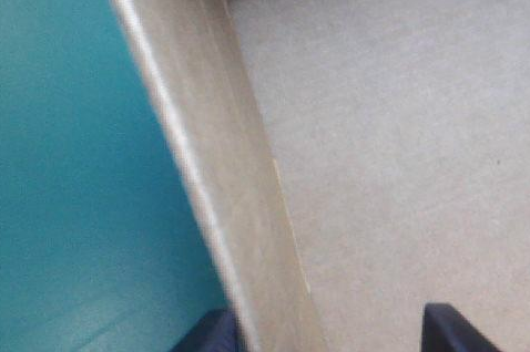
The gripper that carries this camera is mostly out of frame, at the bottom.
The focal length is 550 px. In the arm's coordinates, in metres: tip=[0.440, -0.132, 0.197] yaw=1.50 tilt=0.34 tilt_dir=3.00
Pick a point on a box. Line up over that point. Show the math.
Box: pixel (456, 76)
Going straight down, the gripper lands at: (323, 277)
Error right in the picture: about 0.052 m
Error up in the picture: about 0.075 m
Picture right, in the arm's axes = (cos(yaw), sin(yaw)) = (cos(1.50), sin(1.50)) = (0.071, 0.997)
Picture up, in the arm's axes = (-sin(yaw), cos(yaw)) = (-0.997, 0.071)
Move = error right * picture right + error up * picture up = 0.052 * (0.071, 0.997) + 0.075 * (-0.997, 0.071) = (-0.071, 0.057) m
Target = tip + move = (0.440, -0.132) + (-0.071, 0.057) = (0.369, -0.075) m
Length of the move = sqrt((-0.071)^2 + 0.057^2) = 0.091 m
Lined up before moving (within 0.02 m)? 0.091 >= 0.02, so no
